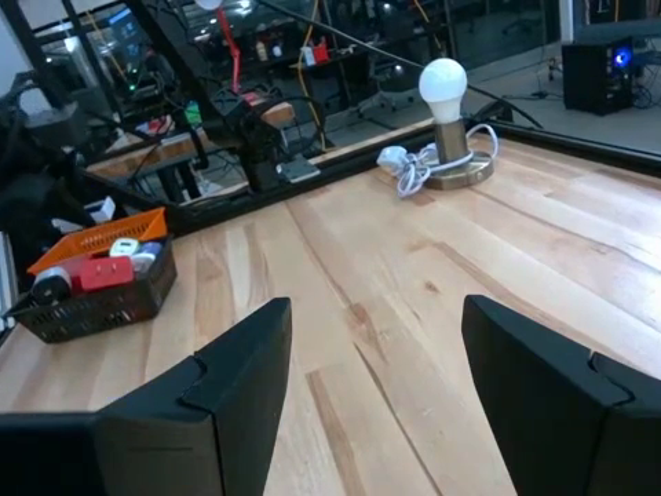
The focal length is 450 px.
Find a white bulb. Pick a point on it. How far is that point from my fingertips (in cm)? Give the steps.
Where the fingertips would meet: pixel (388, 321), depth ≈ 10.9 cm
White bulb: pixel (444, 76), depth ≈ 57.3 cm
Ahead = object depth - fingertip depth = 57.3 - 10.9 = 46.4 cm
Right of the fingertips ≈ 11.6 cm
Down from the fingertips ≈ -23.3 cm
Total distance = √(ahead² + right² + down²) = √(46.4² + 11.6² + (-23.3)²) = 53.2 cm
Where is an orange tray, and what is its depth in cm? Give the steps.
Position in the image: (143, 226)
Edges: (40, 258), (164, 221)
Apparent size = √((164 - 40)² + (258 - 221)²) = 129 px
Physical size ≈ 16.5 cm
Distance = focal length × physical size / apparent size = 450 × 16.5 / 129 = 57.6 cm
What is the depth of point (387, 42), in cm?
407.8
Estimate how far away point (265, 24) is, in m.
3.641
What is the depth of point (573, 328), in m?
0.307
